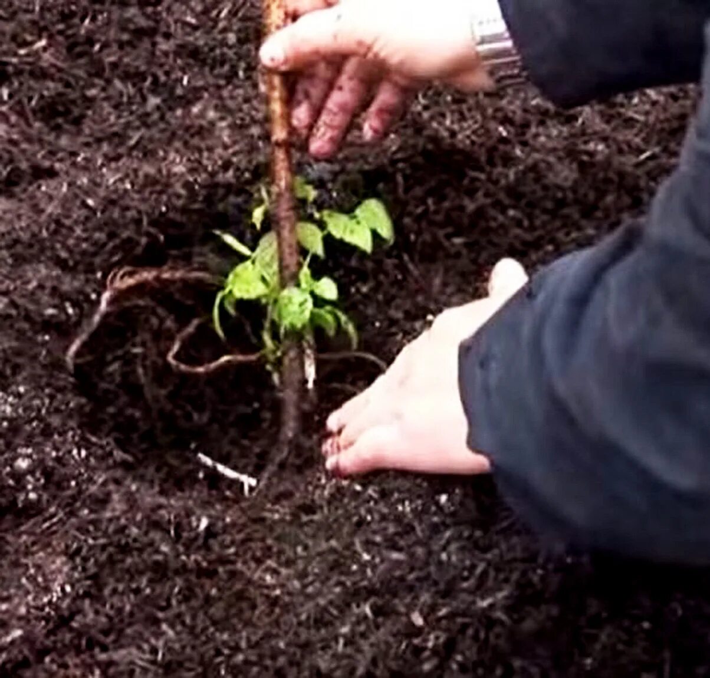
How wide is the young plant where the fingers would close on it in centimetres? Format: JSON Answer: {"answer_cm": 12}
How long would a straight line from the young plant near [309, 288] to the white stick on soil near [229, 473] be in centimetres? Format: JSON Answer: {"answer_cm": 12}
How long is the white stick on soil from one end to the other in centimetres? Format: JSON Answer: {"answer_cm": 4}
